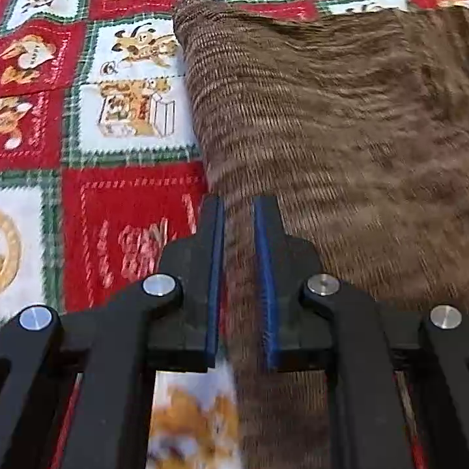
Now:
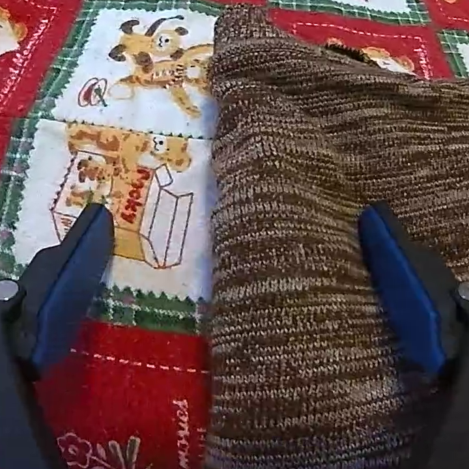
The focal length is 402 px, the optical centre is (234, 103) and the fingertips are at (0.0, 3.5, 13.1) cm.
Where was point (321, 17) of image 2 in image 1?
[235, 6]
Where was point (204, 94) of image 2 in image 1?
[171, 57]
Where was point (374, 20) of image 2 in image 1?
[269, 3]
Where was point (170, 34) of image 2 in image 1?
[145, 33]
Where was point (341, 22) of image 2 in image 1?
[247, 7]
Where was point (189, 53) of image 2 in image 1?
[159, 40]
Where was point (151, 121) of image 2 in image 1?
[144, 74]
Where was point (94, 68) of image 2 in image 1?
[105, 57]
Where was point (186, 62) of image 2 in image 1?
[158, 45]
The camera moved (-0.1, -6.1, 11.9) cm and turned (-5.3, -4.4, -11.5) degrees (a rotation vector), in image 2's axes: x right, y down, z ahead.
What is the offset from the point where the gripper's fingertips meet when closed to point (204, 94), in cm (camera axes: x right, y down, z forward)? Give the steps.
Match in image 1: (171, 57)
Lens distortion: small
Corrected for the turn = (171, 57) rotated by (5.3, 4.4, 11.5) degrees = (216, 11)
Shift in y = 11 - 94 = -83 px
Pixels from centre = 11 - 103 = -92 px
Depth = (focal length * move down - pixels from centre * move ahead) / shift = (402 * (-6.1) - (-92) * 11.9) / (-83) = (-2452.2 - (-1094.8)) / (-83) = -1357.4 / (-83) = 16.4 cm
Right of the camera = (x - centre x) * depth / focal length = (204 - 234) * 16.4 / 402 = -1.2 cm
Down from the camera = (y - centre y) * depth / focal length = (94 - 103) * 16.4 / 402 = -0.4 cm
From the fingertips = (right, down, depth) - fingertips = (-1.2, -0.4, 16.4) - (0.0, 3.5, 13.1) = (-1.2, -3.9, 3.3) cm
Between the fingers? no
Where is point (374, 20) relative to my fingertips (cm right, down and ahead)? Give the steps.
Match in image 1: (269, 3)
Lens distortion: too large to triangulate
Estimated depth: about 20.6 cm
Right of the camera: about 7.6 cm
Down from the camera: about -4.5 cm
From the fingertips = (right, down, depth) - fingertips = (7.6, -4.5, 20.6) - (0.0, 3.5, 13.1) = (7.6, -8.0, 7.5) cm
Between the fingers? no
